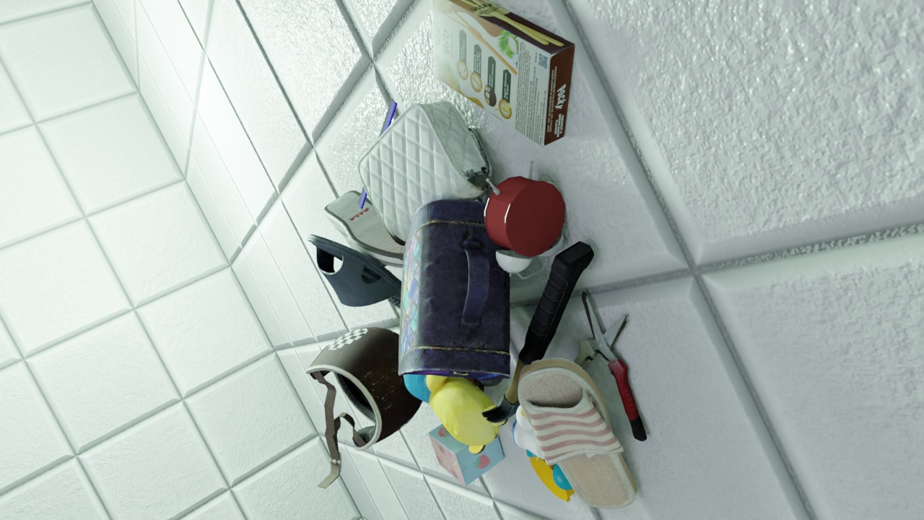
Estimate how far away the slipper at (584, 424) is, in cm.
82.6
